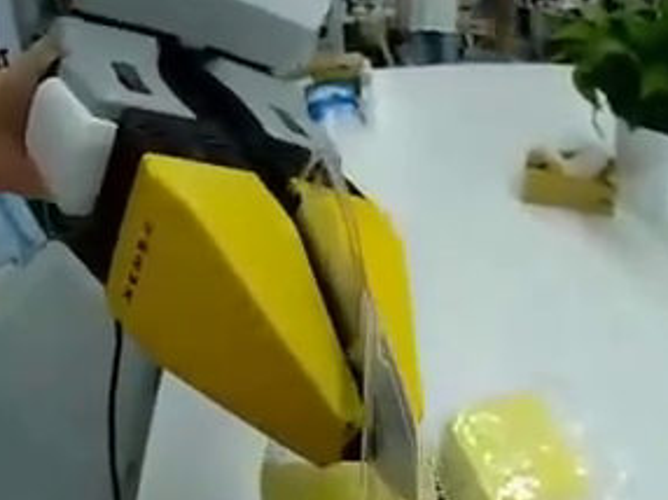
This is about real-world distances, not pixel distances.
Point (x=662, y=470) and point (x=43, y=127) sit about 0.401 m from each other.
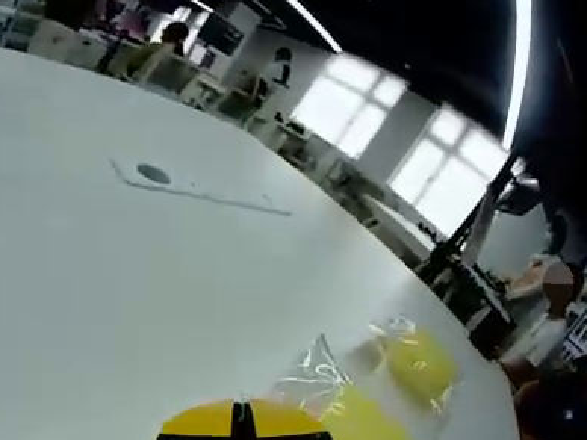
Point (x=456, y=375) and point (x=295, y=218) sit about 0.336 m from each other.
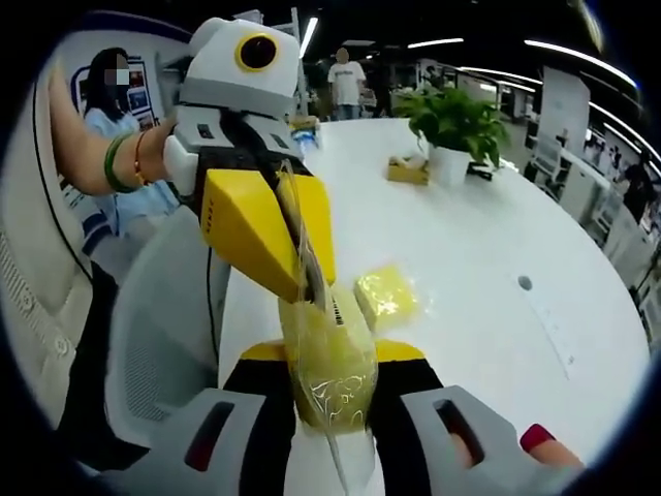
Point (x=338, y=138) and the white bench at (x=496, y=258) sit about 1.013 m from each other.
